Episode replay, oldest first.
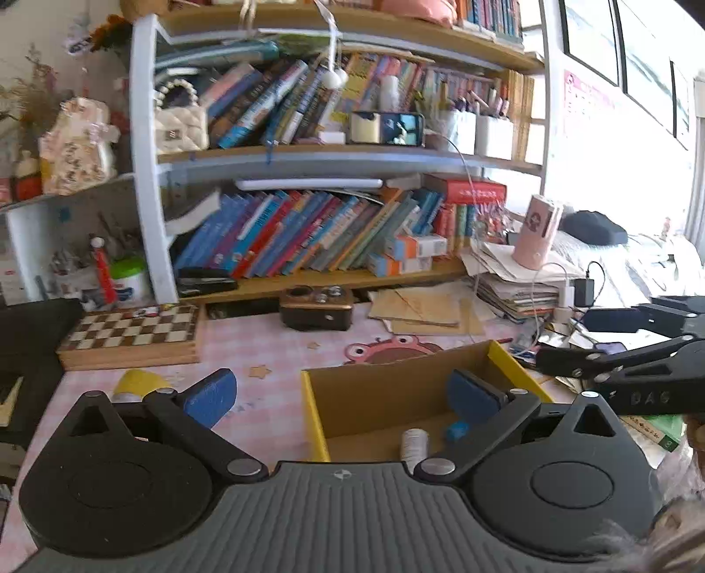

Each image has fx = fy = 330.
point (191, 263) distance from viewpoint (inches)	26.4
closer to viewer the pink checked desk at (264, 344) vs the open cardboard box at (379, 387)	open cardboard box
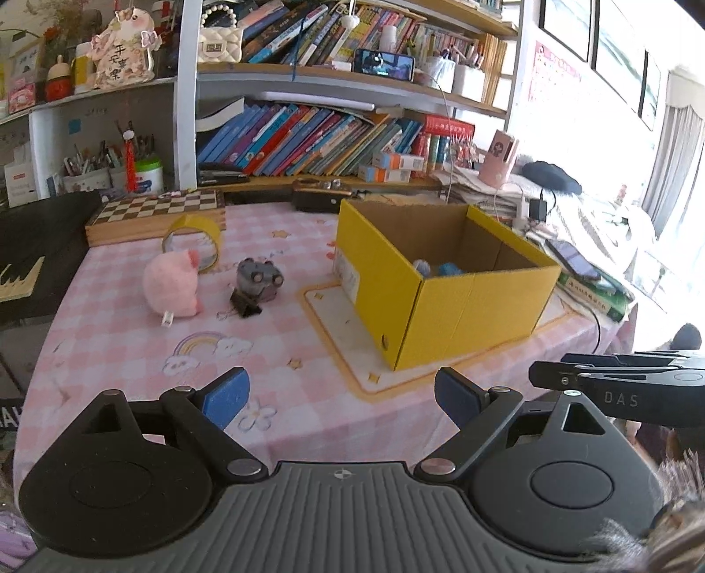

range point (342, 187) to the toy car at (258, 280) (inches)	16.3
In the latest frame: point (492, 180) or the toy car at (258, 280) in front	toy car at (258, 280)
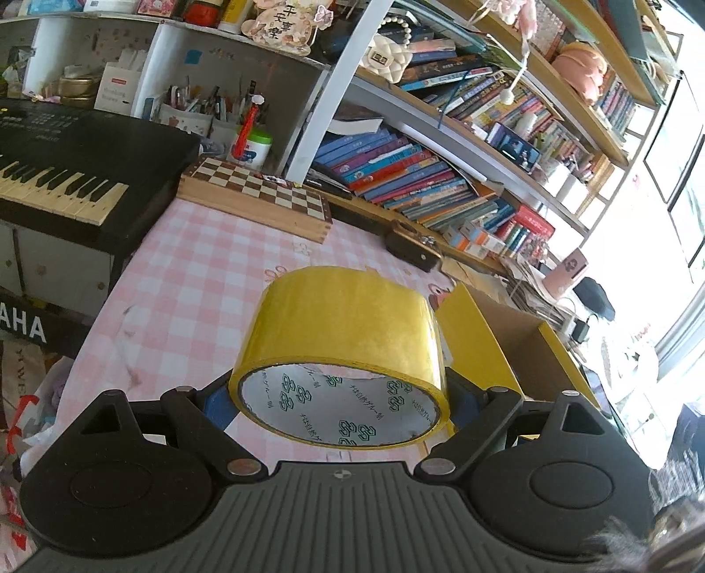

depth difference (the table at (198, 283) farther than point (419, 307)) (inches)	10.6
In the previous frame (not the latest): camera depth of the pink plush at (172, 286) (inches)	13.7
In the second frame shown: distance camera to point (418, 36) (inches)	27.1
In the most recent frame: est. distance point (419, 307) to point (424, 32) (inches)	28.5
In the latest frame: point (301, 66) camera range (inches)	29.0
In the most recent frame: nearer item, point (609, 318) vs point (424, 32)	point (424, 32)
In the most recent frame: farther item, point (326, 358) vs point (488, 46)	point (488, 46)
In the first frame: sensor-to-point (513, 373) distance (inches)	13.3
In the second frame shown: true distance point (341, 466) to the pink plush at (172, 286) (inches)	13.7
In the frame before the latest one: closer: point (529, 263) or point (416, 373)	point (416, 373)
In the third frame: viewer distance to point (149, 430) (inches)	3.2
